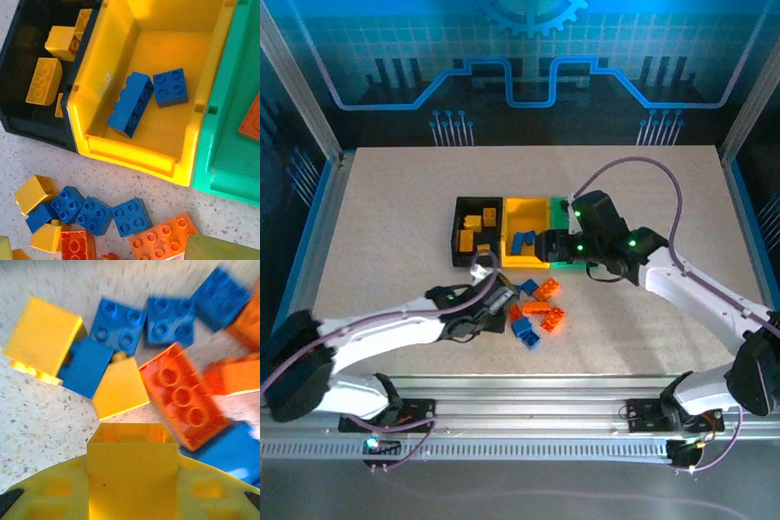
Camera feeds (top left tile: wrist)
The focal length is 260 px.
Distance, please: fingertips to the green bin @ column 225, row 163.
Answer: About 19.7 centimetres.
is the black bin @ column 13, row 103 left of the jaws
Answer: Yep
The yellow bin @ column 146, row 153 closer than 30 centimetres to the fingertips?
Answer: Yep
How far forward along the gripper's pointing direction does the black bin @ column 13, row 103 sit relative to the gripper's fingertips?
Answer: 25.8 centimetres more.
